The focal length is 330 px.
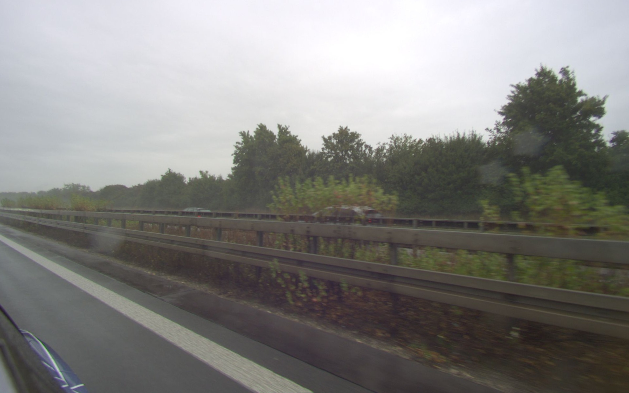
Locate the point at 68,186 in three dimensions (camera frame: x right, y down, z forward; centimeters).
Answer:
(-227, -8, 307)

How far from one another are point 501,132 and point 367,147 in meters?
14.3

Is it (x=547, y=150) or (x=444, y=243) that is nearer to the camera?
(x=444, y=243)

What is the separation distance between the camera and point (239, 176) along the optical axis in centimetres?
4510

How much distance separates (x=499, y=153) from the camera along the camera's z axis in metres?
27.3

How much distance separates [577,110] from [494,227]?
22.7m

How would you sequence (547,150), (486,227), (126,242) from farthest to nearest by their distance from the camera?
(547,150) > (126,242) > (486,227)

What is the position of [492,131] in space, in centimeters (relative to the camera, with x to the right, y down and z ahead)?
(1472, -505, 2637)

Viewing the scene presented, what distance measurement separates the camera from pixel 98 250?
1026 centimetres

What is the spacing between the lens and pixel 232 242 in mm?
10352

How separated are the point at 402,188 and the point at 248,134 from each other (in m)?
26.5

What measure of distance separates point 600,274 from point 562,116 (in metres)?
25.0

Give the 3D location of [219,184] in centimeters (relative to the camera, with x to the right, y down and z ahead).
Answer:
(-1461, -171, 5335)

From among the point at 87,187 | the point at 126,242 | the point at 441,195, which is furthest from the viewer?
the point at 441,195

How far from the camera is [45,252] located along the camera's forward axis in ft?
32.6

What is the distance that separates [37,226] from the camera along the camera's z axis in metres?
17.2

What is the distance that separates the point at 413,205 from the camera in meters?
29.0

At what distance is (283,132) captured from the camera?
4721cm

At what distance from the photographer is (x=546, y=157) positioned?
23026 millimetres

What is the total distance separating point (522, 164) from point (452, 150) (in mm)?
5277

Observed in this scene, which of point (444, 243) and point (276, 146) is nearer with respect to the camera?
point (444, 243)

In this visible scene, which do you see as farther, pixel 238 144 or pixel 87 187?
pixel 238 144

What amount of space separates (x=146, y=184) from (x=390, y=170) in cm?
5430
